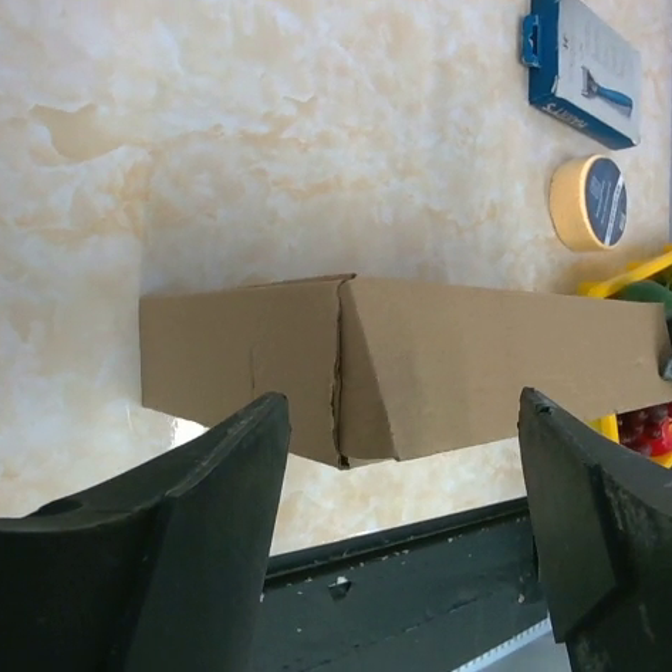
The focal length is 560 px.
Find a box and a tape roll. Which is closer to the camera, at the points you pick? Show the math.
Box: pixel (392, 370), depth ~ 17.6 cm
Tape roll: pixel (587, 196), depth ~ 57.3 cm
Depths: 17.6 < 57.3
Closer: box
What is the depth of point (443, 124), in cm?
47.6
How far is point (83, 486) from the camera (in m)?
0.287
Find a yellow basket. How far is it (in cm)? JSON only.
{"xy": [638, 270], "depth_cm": 60.9}
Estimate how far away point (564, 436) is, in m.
0.106
